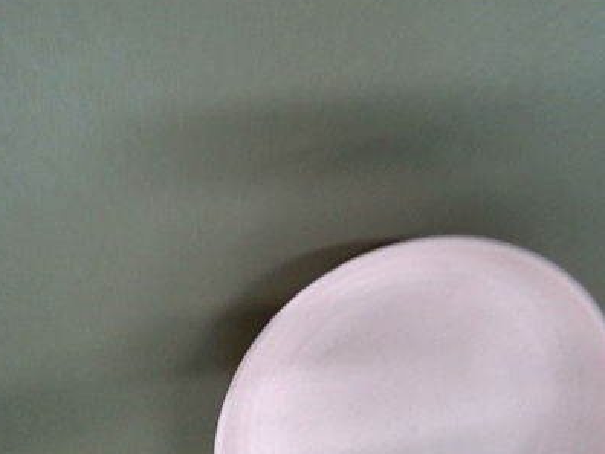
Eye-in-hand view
depth of the spot at pixel x=176, y=282
Report lengths in mm. A rough figure will do.
Answer:
roughly 261 millimeters
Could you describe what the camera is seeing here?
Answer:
A smooth, pale pink round object that looks like a plate or shallow dish sits toward the lower right, cut off by the frame. It rests against a plain grey-green surface, with soft, blurry shadows around and above it.
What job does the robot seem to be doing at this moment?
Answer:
It may be approaching or handling the pale pink round dish, but the exact task isn't clear from this one photo.
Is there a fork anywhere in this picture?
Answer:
No, there is no fork in view.
How far does the camera sit from the pink plate @ x=423, y=424 (mm)? A rough figure will do.
Answer:
roughly 290 millimeters
how far between the pink plate @ x=423, y=424 and the spot at pixel x=156, y=11
Report lengths in mm. A rough figure will do.
Answer:
roughly 223 millimeters
What depth would a depth sensor at the camera report for the spot at pixel x=604, y=46 (mm)? A rough figure will do.
Answer:
roughly 270 millimeters
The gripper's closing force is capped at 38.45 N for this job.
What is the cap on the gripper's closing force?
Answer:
The closing force is capped at 38.45 N.
